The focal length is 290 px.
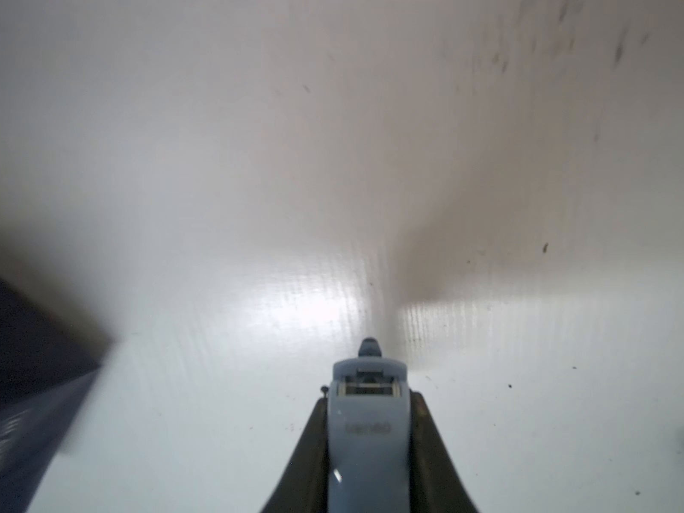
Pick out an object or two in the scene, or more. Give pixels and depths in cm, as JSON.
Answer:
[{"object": "stapler", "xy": [366, 427], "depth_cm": 6.8}]

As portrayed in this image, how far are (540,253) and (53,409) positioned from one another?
0.240 meters

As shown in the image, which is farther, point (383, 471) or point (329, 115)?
point (329, 115)

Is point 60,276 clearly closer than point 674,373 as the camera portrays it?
No

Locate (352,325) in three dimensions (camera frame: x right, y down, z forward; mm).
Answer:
(6, 31, 140)

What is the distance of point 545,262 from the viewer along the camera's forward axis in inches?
4.62

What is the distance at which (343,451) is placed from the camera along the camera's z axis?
2.67 inches

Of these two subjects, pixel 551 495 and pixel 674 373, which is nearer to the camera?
pixel 674 373

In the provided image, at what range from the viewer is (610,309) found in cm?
11.8

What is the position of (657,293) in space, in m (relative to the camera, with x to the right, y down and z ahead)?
(0.136, 0.015, 0.113)

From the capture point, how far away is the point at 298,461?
0.205ft

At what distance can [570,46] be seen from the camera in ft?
0.312

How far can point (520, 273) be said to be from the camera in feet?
0.395

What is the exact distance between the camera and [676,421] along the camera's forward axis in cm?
12.7

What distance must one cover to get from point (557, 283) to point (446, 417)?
83 mm

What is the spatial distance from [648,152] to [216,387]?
8.63 inches

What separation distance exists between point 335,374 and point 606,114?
130 mm

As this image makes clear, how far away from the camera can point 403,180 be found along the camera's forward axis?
4.59 inches
